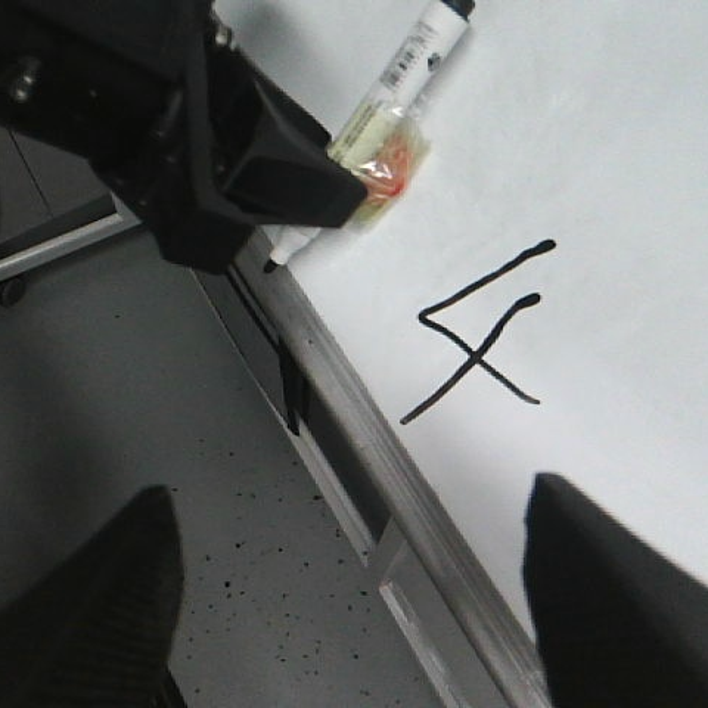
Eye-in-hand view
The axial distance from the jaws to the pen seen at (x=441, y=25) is 17.7 centimetres.
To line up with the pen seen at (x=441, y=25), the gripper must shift right.
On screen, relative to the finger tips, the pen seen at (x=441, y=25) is higher.
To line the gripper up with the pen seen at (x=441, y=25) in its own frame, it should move 3.3 centimetres right and 8.4 centimetres up.
